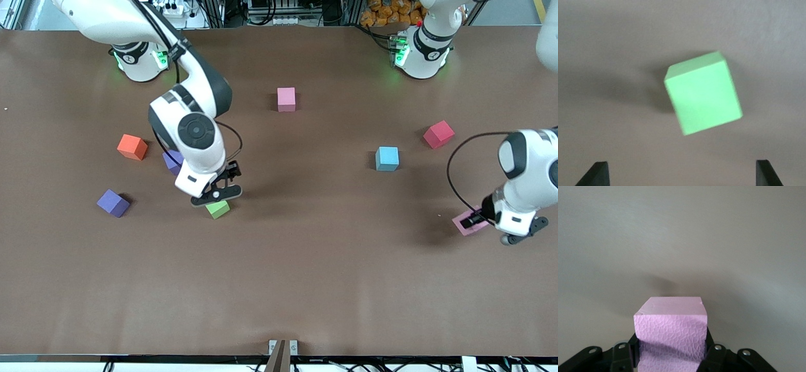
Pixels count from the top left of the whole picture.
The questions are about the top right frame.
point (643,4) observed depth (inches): 10.4
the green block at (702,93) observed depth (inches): 9.1
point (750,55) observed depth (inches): 11.1
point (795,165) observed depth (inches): 12.8
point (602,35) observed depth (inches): 10.8
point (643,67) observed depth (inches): 11.2
